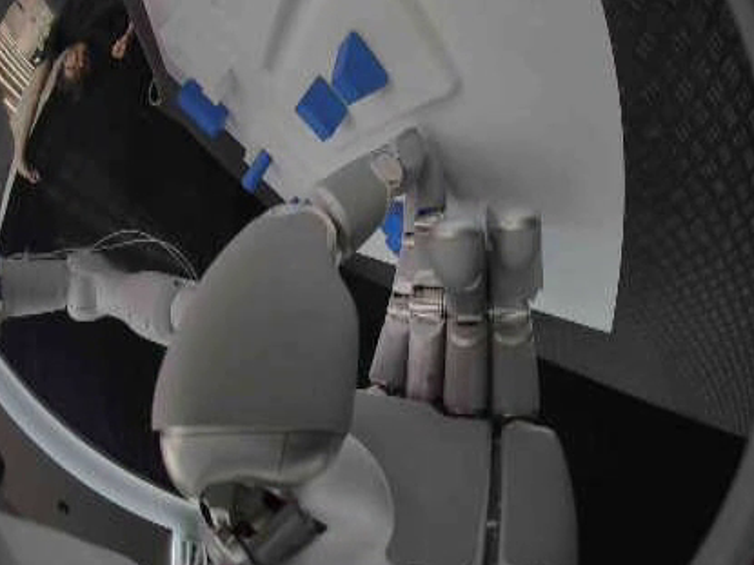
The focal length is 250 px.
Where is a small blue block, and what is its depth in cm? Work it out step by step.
Location: (357, 73)
Edge pixels: (338, 50), (371, 94)
Size in pixels = √((371 − 338)² + (94 − 50)²) = 55 px
Real size ≈ 1.8 cm
Distance from the camera = focal length × real size / size in pixels = 250 × 1.8 / 55 = 8.2 cm
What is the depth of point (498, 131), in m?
0.09
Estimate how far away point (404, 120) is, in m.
0.11
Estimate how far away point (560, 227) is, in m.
0.10
